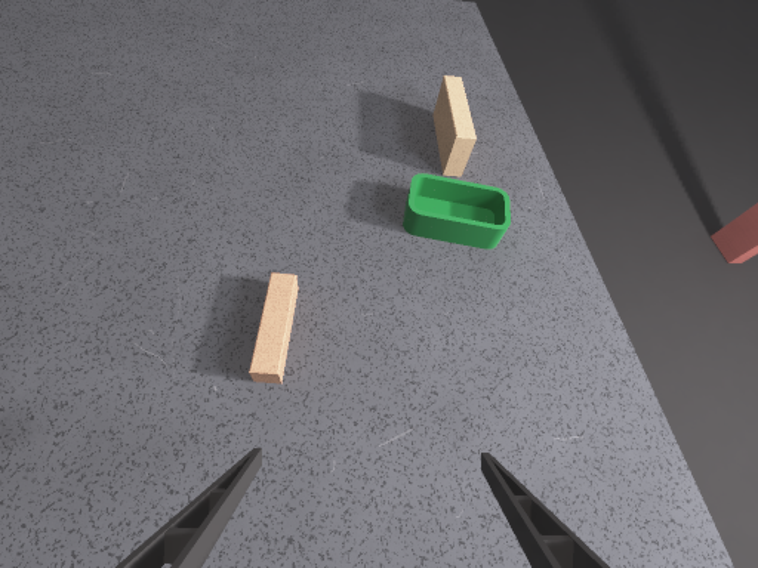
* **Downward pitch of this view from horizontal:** 58°
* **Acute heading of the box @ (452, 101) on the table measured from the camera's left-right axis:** 88°
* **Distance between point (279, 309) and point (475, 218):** 18.0 centimeters
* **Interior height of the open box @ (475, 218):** 2.1 centimeters
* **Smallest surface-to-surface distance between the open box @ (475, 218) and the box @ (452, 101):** 3.0 centimeters
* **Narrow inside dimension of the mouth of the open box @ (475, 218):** 3.6 centimeters
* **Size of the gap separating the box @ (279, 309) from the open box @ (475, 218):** 9.9 centimeters
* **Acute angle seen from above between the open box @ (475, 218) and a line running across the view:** 8°
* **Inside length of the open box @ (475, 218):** 7.1 centimeters
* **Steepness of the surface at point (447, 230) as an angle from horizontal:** 90°
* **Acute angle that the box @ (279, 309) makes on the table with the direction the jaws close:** 89°
